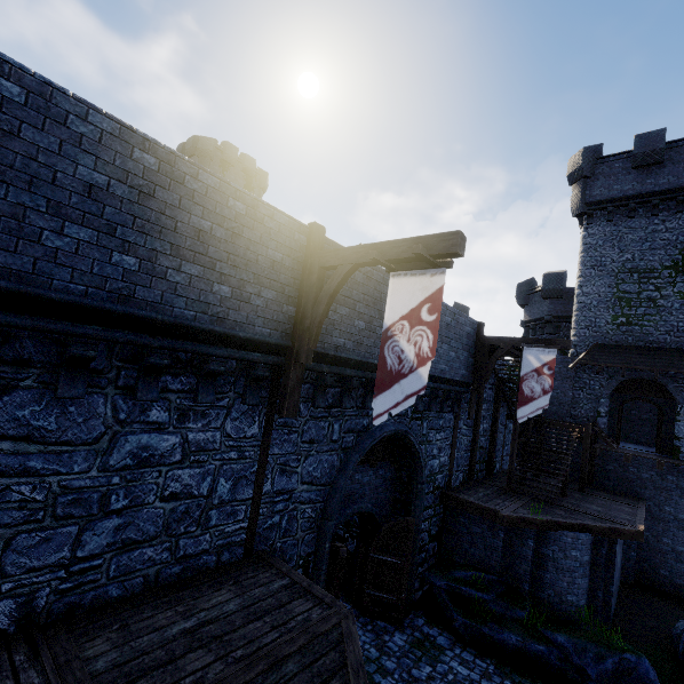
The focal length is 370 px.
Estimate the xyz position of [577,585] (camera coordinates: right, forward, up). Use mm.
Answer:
(8174, 12691, -8468)

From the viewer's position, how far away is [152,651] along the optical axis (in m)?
4.86

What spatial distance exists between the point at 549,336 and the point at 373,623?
2295 centimetres

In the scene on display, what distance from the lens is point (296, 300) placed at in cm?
752

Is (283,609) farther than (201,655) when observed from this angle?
Yes

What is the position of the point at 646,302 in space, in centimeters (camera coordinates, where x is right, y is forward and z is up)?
(1650, 1985, 213)

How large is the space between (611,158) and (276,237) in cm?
2416

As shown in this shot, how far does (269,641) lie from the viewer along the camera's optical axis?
534 centimetres

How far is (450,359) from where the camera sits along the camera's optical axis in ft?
43.7

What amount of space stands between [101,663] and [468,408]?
13438 mm

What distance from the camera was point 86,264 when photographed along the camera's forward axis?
15.6 feet

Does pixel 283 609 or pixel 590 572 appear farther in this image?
pixel 590 572

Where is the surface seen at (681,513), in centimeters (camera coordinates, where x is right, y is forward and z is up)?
(1635, 1761, -826)

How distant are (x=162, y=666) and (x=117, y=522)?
2.06 m

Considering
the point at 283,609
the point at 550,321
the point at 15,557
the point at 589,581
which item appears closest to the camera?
the point at 15,557

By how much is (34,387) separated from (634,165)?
1099 inches

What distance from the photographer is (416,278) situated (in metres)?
6.38

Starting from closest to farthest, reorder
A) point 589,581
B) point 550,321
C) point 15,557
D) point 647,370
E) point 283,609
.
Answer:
point 15,557, point 283,609, point 589,581, point 647,370, point 550,321

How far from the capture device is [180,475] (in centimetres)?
637

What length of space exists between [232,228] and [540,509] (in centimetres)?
1353

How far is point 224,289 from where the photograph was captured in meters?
6.28

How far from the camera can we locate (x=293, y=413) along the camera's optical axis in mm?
7396

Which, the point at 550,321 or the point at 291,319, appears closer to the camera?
the point at 291,319
